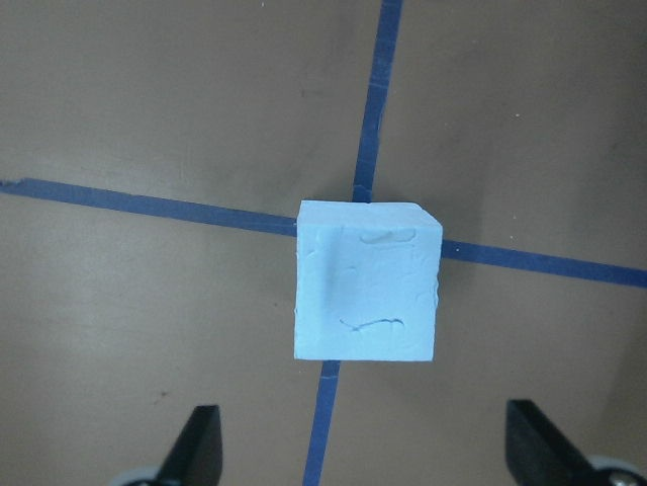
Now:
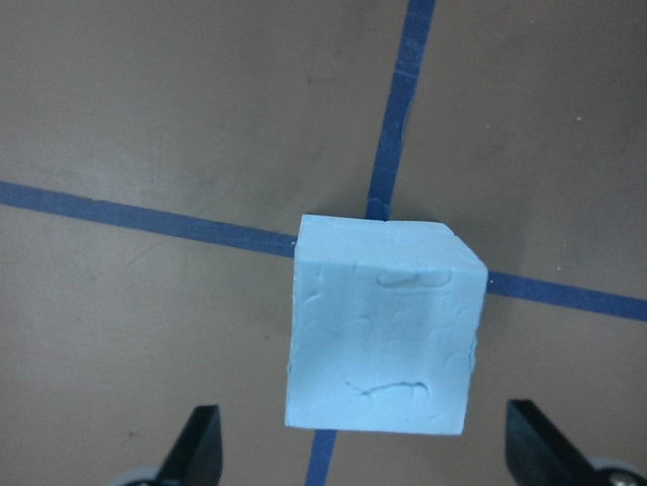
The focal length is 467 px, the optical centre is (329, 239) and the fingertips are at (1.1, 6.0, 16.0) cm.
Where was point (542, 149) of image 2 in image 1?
[490, 140]
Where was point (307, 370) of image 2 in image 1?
[310, 311]
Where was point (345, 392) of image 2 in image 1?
[340, 328]
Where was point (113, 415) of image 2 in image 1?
[148, 377]
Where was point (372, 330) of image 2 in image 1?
[358, 277]
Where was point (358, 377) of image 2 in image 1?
[349, 316]
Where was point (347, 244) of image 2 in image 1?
[337, 215]
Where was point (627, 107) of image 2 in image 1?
[554, 105]
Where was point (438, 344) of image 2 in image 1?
[409, 287]
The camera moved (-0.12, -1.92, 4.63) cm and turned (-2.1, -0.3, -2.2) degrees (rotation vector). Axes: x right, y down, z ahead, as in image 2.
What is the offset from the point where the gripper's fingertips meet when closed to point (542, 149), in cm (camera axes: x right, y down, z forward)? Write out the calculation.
Match in image 1: (490, 140)
Lens distortion: small
Without the rotation = (490, 140) rotated by (2.1, 0.3, 2.2) degrees = (498, 128)
Parallax in x = 498 - 542 = -44 px
Pixels from centre = 498 - 329 = 169 px
Depth = (focal length * move right - pixels from centre * move ahead) / parallax = (467 * (-0.12) - 169 * 4.63) / (-44) = (-56.04 - 782.47) / (-44) = -838.51 / (-44) = 19.1 cm
Right of the camera = (x - centre x) * depth / focal length = (542 - 329) * 19.1 / 467 = 8.7 cm
Down from the camera = (y - centre y) * depth / focal length = (149 - 239) * 19.1 / 467 = -3.7 cm
From the fingertips = (right, down, depth) - fingertips = (8.7, -3.7, 19.1) - (1.1, 6.0, 16.0) = (7.6, -9.7, 3.1) cm
Would the fingertips close on that exact spot? no
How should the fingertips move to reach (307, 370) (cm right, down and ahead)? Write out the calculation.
Match in image 1: (310, 311)
Lens distortion: small
Without the rotation = (310, 311) rotated by (2.1, 0.3, 2.2) degrees = (310, 293)
Parallax in y = 293 - 370 = -77 px
Pixels from centre = 293 - 239 = 54 px
Depth = (focal length * move down - pixels from centre * move ahead) / parallax = (467 * (-1.92) - 54 * 4.63) / (-77) = (-896.64 - 250.02) / (-77) = -1146.66 / (-77) = 14.9 cm
Right of the camera = (x - centre x) * depth / focal length = (307 - 329) * 14.9 / 467 = -0.7 cm
Down from the camera = (y - centre y) * depth / focal length = (370 - 239) * 14.9 / 467 = 4.2 cm
From the fingertips = (right, down, depth) - fingertips = (-0.7, 4.2, 14.9) - (1.1, 6.0, 16.0) = (-1.8, -1.8, -1.1) cm
Would the fingertips close on that exact spot? no
